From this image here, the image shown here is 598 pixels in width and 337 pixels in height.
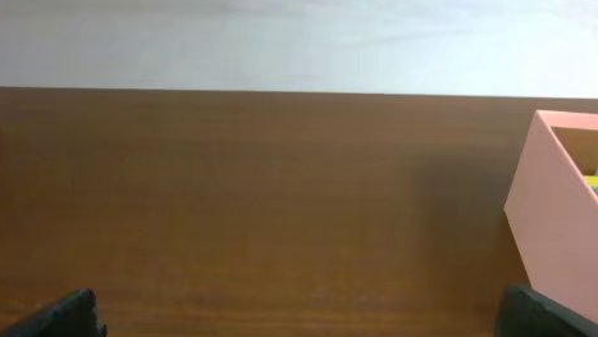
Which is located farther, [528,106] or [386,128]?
[528,106]

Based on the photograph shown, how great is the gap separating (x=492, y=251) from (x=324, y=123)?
0.267 metres

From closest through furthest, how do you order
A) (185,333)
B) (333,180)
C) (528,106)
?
(185,333), (333,180), (528,106)

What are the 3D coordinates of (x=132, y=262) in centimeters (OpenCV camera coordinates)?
(-13.5, 7.6, 34.0)

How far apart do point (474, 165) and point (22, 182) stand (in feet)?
1.581

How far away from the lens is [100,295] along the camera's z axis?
313 mm

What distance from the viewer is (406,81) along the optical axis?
60.3cm

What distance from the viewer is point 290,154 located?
18.76 inches

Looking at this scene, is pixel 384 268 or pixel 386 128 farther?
pixel 386 128

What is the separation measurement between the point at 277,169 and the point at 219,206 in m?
0.082

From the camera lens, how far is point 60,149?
19.46 inches

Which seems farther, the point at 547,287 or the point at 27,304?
the point at 27,304

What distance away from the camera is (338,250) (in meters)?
0.347

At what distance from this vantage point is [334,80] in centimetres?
61.1

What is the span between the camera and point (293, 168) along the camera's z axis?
0.453 metres

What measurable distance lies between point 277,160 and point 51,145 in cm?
27.6

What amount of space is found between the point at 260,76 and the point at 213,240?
12.81 inches

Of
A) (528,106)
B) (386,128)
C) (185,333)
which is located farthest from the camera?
(528,106)

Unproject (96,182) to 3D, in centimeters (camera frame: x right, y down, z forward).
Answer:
(-21.1, 1.5, 43.5)

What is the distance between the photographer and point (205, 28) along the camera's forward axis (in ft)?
1.919

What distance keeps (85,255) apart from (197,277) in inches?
4.03

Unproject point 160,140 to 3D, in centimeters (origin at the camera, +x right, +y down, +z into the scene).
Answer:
(-16.9, -3.5, 50.9)

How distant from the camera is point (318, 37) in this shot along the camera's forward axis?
0.578m
